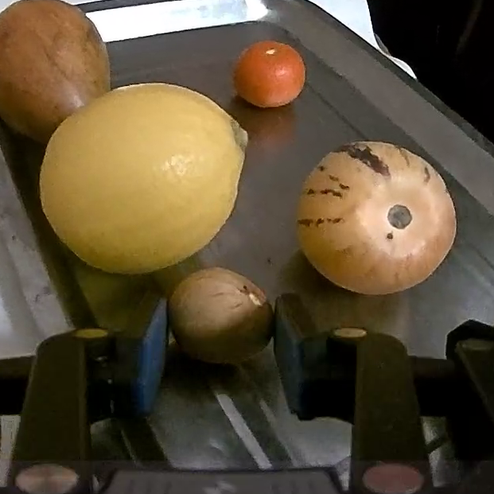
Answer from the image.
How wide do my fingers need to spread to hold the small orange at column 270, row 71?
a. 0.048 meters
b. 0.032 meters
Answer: b
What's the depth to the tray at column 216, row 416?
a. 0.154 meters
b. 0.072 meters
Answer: a
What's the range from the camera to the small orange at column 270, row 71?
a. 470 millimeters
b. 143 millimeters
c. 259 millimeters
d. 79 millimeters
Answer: c
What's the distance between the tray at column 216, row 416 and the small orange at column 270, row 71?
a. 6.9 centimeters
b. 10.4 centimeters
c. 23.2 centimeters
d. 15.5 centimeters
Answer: d
